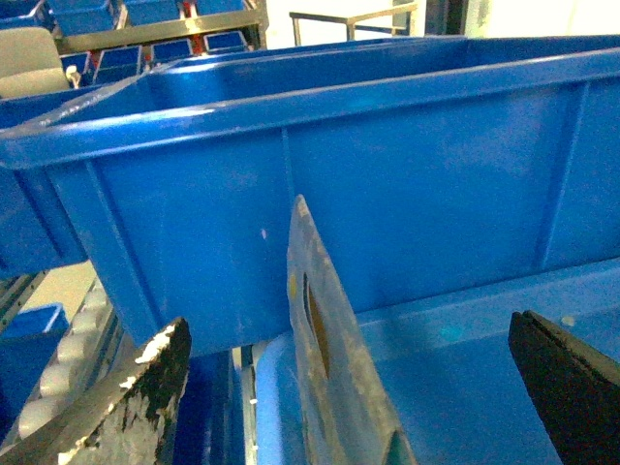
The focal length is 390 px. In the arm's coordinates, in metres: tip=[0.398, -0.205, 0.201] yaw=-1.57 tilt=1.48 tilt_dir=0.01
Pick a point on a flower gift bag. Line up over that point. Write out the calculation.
Flower gift bag: at (324, 330)
Spot straight below the gripper: (352, 328)
Gap right in the image ≈ -0.009 m
Gap up in the image ≈ 0.012 m
Image right, in the arm's axes = (cos(yaw), sin(yaw)) = (cos(-1.57), sin(-1.57)) = (0.001, -1.000)
Image up, in the arm's axes = (-sin(yaw), cos(yaw)) = (1.000, 0.001)
Move = gap right · image right + gap up · image up = -0.009 · (0.001, -1.000) + 0.012 · (1.000, 0.001) = (0.012, 0.009) m
New position = tip + move = (0.398, -0.205) + (0.012, 0.009) = (0.410, -0.196) m
Distance to move = √(0.012² + 0.009²) = 0.015 m
Already lined up (within 0.02 m)? 0.015 < 0.02, so yes
